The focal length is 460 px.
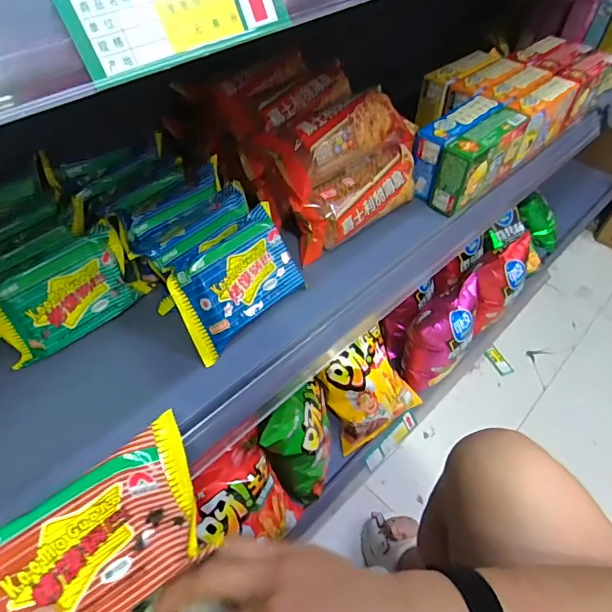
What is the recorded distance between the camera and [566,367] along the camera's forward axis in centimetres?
101.3

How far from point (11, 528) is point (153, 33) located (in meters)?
0.29

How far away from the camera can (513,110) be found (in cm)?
61.0

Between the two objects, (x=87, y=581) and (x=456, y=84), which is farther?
(x=456, y=84)

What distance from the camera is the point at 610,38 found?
76.7cm

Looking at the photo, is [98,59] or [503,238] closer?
[98,59]

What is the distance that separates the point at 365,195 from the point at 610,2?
600mm

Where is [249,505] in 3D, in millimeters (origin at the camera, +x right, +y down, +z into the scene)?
(-71, 252, 578)

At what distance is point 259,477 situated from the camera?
580 millimetres

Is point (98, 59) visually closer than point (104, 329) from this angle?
Yes

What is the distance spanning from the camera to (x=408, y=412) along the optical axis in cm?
82.3

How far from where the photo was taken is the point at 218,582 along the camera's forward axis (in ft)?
0.86

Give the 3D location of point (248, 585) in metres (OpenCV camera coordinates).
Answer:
(-0.032, 0.158, 0.257)

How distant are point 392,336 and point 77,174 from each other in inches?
22.71

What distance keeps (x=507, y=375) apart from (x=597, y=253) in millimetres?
456

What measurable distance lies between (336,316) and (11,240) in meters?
0.35

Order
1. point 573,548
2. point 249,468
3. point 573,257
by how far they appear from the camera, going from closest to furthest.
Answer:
point 573,548 → point 249,468 → point 573,257

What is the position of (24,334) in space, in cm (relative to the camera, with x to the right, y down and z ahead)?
(-26.8, 2.7, 43.3)

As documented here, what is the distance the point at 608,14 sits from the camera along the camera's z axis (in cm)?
75.9

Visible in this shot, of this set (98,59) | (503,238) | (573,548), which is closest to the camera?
(98,59)

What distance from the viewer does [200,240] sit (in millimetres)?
476

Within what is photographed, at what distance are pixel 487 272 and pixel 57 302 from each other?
65.0cm

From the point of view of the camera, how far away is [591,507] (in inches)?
14.25
